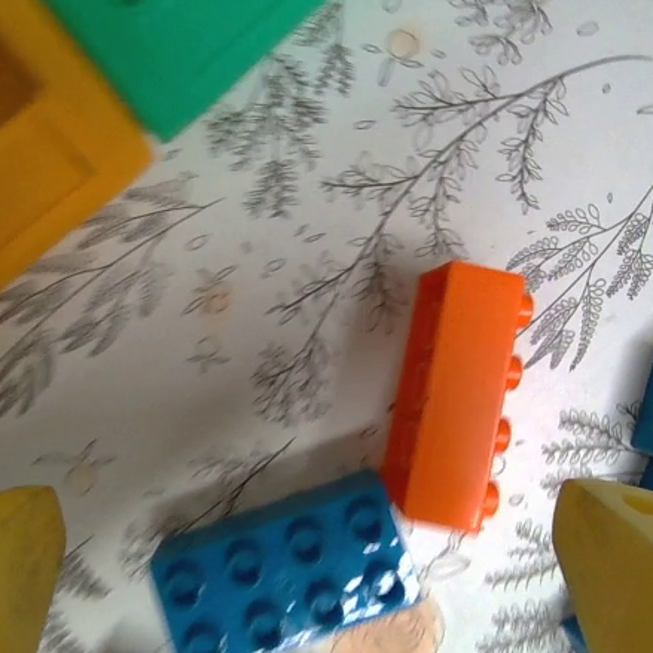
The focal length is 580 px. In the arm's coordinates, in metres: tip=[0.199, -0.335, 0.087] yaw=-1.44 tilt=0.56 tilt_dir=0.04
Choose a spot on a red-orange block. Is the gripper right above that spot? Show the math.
Red-orange block: pixel (472, 310)
Going straight down, the gripper lands at: (292, 443)
Offset right in the image ≈ 0.043 m
Offset up in the image ≈ 0.035 m
Image right, in the arm's axes = (cos(yaw), sin(yaw)) = (cos(-1.44), sin(-1.44)) = (0.130, -0.991)
Image up, in the arm's axes = (-sin(yaw), cos(yaw)) = (0.991, 0.130)
Move = offset right * image right + offset up * image up = 0.043 * (0.130, -0.991) + 0.035 * (0.991, 0.130) = (0.040, -0.038) m
New position = tip + move = (0.199, -0.335) + (0.040, -0.038) = (0.239, -0.373) m
Distance to move = sqrt(0.040^2 + (-0.038)^2) = 0.055 m
Lined up (within 0.02 m)? 0.055 >= 0.02, so no
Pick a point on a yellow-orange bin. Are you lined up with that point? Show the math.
Yellow-orange bin: pixel (34, 133)
Going straight down, the gripper lands at: (292, 443)
Offset right in the image ≈ -0.058 m
Offset up in the image ≈ 0.074 m
Image right, in the arm's axes = (cos(yaw), sin(yaw)) = (cos(-1.44), sin(-1.44)) = (0.130, -0.991)
Image up, in the arm's axes = (-sin(yaw), cos(yaw)) = (0.991, 0.130)
Move = offset right * image right + offset up * image up = -0.058 * (0.130, -0.991) + 0.074 * (0.991, 0.130) = (0.066, 0.067) m
New position = tip + move = (0.199, -0.335) + (0.066, 0.067) = (0.265, -0.268) m
Distance to move = sqrt(0.066^2 + 0.067^2) = 0.094 m
Lined up (within 0.02 m)? 0.094 >= 0.02, so no
